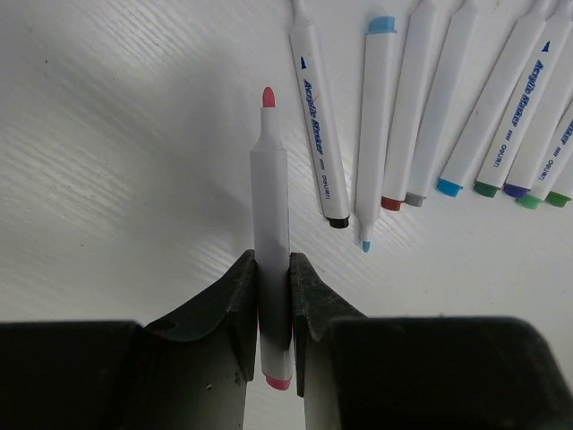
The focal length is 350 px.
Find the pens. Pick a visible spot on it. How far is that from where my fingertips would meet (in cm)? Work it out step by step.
Where the fingertips would meet: at (275, 258), depth: about 14.9 cm
Pens: at (430, 99), depth: about 16.9 cm
Ahead = object depth - fingertip depth = 16.9 - 14.9 = 2.0 cm
Right of the fingertips: about 7.4 cm
Down from the fingertips: about -7.4 cm
Distance = sqrt(ahead^2 + right^2 + down^2) = sqrt(2.0^2 + 7.4^2 + (-7.4)^2) = 10.7 cm
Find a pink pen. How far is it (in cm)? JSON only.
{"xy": [269, 193], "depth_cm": 11.5}
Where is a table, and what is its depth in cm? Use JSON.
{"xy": [116, 135], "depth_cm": 14.1}
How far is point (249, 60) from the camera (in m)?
0.145
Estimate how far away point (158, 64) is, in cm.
13.7
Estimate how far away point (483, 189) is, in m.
0.196
